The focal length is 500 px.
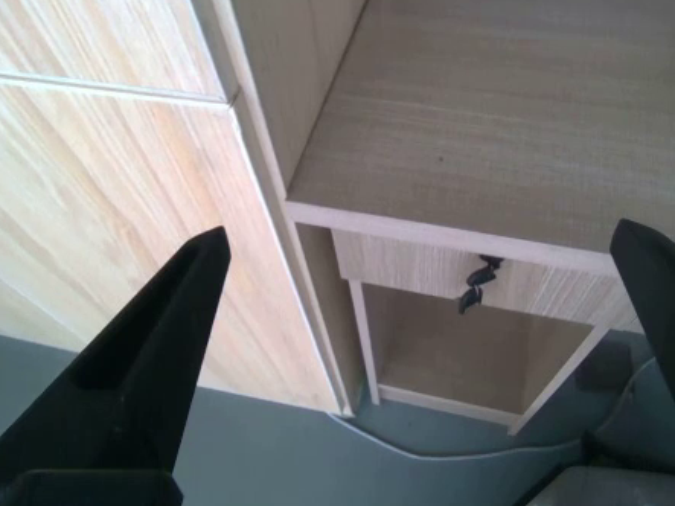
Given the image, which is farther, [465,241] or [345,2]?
[345,2]

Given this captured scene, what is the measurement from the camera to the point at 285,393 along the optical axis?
3.019 ft

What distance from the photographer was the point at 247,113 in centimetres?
34.6

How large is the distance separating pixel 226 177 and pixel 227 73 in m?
0.095

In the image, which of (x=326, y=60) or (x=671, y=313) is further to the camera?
(x=326, y=60)

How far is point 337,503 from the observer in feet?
3.148

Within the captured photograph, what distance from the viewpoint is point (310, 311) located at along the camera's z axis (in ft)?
1.944

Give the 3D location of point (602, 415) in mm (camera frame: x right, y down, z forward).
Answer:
(547, 336, 974)

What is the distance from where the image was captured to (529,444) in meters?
0.964

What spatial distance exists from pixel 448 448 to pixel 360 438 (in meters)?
0.182

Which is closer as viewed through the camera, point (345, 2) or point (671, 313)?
point (671, 313)

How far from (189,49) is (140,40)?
0.030 m

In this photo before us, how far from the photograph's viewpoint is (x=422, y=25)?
53.3cm

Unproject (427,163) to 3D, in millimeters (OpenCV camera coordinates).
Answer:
(79, -78, 430)

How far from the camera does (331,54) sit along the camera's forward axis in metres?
0.476

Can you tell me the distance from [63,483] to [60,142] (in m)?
0.398

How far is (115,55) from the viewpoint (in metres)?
0.313

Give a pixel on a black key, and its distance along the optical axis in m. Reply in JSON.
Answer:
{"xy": [477, 281], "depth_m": 0.429}
